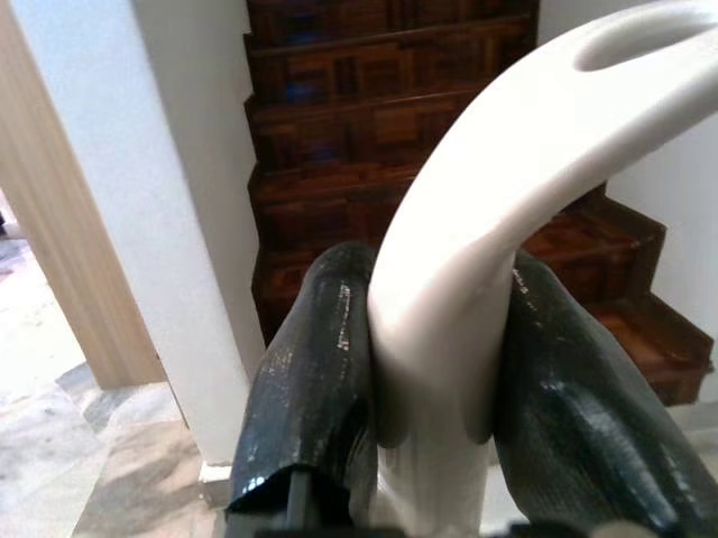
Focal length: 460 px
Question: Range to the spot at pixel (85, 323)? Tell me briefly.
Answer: 127 centimetres, roughly.

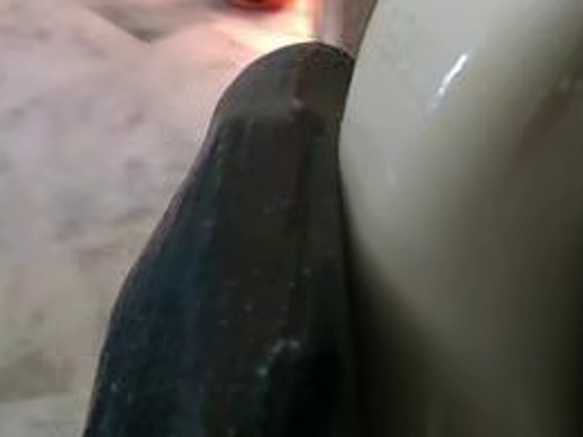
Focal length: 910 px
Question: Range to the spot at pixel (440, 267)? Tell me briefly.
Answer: 6 centimetres, roughly.

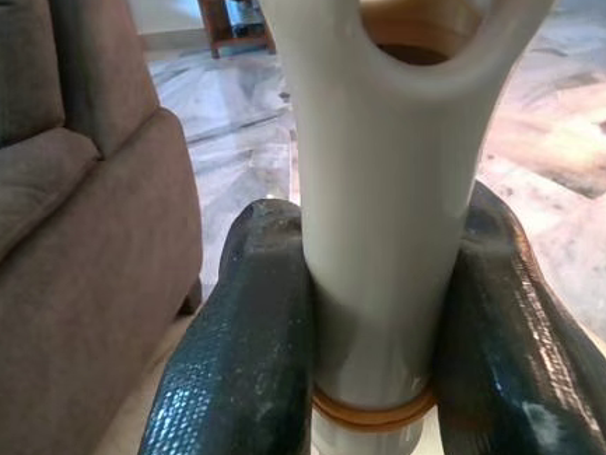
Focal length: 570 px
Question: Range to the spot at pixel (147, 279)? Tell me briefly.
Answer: 98 centimetres, roughly.

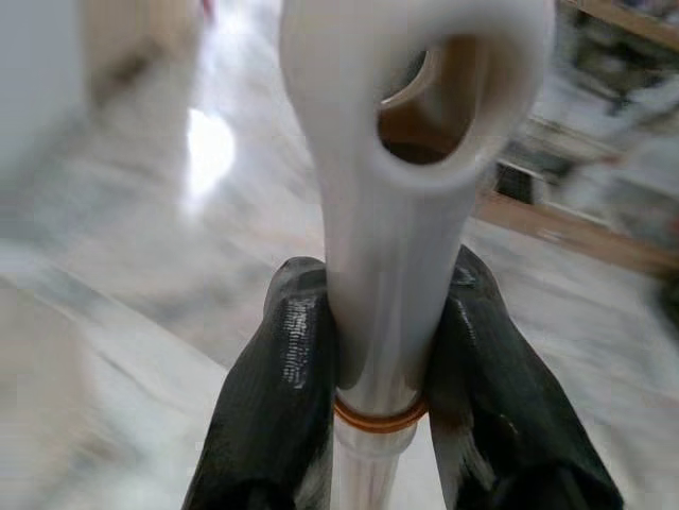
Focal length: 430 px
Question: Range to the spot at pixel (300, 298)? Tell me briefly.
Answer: 7 centimetres, roughly.

